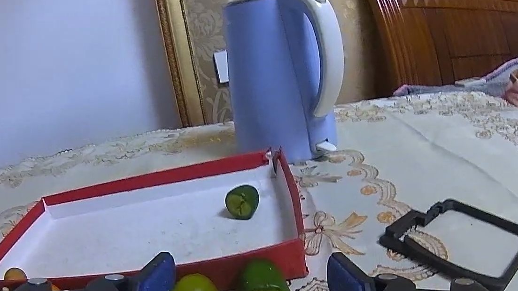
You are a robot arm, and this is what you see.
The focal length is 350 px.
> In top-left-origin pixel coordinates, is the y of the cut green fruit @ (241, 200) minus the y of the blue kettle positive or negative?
positive
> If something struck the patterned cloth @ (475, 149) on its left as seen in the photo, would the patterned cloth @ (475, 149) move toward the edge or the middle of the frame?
the edge
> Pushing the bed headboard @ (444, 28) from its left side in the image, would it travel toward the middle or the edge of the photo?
the edge
